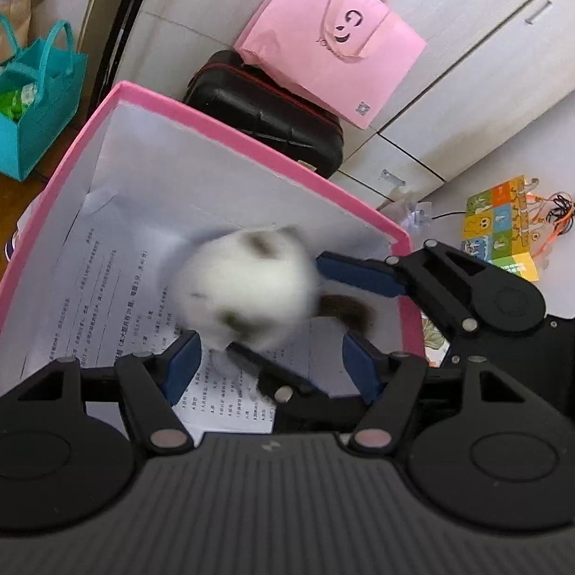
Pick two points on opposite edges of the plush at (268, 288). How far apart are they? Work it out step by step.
True size ≈ 6.9 cm
Edge pixels: (257, 228), (279, 346)
Apparent size = √((279 − 257)² + (346 − 228)²) = 120 px
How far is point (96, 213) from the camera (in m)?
0.214
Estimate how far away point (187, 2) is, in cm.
60.0
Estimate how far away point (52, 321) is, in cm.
17.3
